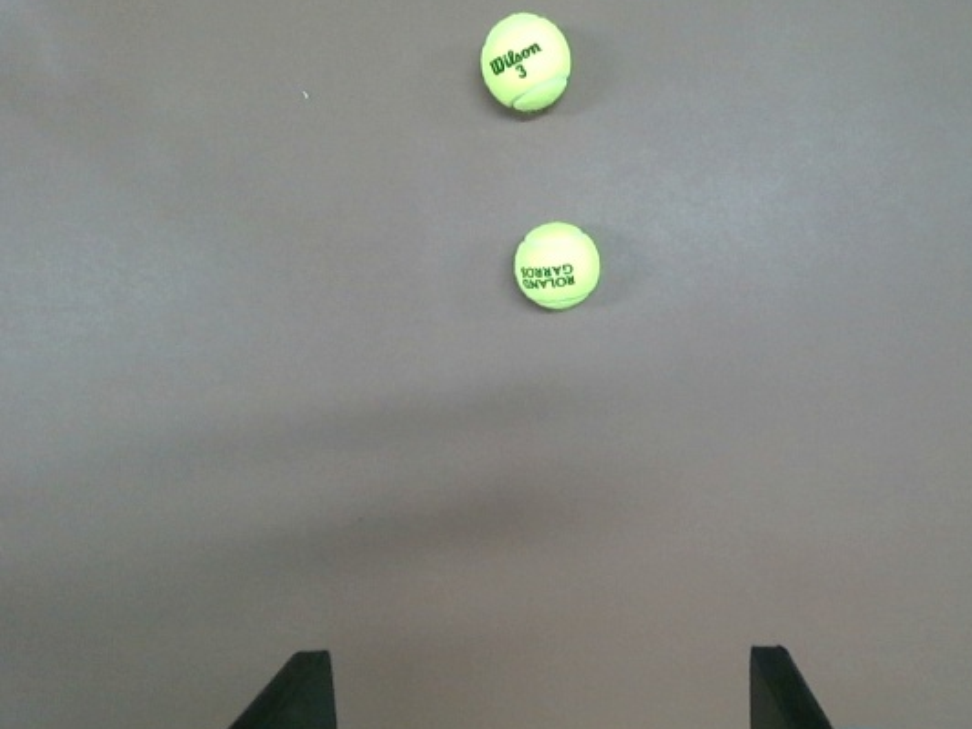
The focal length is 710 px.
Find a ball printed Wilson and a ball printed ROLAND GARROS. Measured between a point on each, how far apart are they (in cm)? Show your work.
Ball printed Wilson: at (525, 61), depth ≈ 51.8 cm
Ball printed ROLAND GARROS: at (558, 267), depth ≈ 54.4 cm
Difference in the image plane ≈ 14.9 cm
Depth difference = 54.4 - 51.8 = 2.6 cm
Distance = √(difference in the image plane² + depth difference²) = √(14.9² + 2.6²) = 15.1 cm
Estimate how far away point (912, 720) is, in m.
0.666
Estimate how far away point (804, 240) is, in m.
0.600
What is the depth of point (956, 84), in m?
0.580
